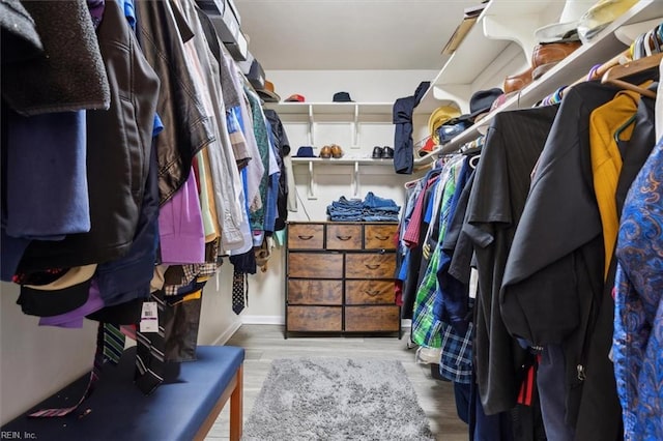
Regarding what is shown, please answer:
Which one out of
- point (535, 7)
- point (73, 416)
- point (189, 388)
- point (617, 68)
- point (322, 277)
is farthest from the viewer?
point (322, 277)

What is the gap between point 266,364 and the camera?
2029 millimetres

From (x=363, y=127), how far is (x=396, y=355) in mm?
1940

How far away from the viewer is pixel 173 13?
71 centimetres

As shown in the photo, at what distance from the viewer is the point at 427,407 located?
5.20 ft

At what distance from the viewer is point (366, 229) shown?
8.05 feet

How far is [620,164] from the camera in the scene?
59 cm

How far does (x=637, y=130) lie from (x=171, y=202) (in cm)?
90

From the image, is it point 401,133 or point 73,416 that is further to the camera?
point 401,133

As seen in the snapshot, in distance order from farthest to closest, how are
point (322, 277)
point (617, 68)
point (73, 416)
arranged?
1. point (322, 277)
2. point (73, 416)
3. point (617, 68)

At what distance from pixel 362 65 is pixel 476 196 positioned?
2324 mm

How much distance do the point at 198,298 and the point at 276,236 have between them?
126 cm

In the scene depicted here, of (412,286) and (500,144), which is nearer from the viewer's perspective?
(500,144)

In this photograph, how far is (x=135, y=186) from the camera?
0.50 metres

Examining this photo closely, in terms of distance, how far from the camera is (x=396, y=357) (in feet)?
7.07

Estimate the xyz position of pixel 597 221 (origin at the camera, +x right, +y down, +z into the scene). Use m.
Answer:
(0.51, 0.00, 0.59)

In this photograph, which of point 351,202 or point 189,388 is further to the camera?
point 351,202

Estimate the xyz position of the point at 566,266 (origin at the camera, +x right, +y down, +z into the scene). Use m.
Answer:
(0.47, 0.09, 0.62)

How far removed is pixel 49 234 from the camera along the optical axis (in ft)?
1.24

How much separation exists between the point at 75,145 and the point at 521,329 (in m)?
0.83

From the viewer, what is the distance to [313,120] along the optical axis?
2.82 meters

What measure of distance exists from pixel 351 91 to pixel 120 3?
2.44 m

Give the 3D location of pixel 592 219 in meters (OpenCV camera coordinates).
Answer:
(0.50, 0.00, 0.59)
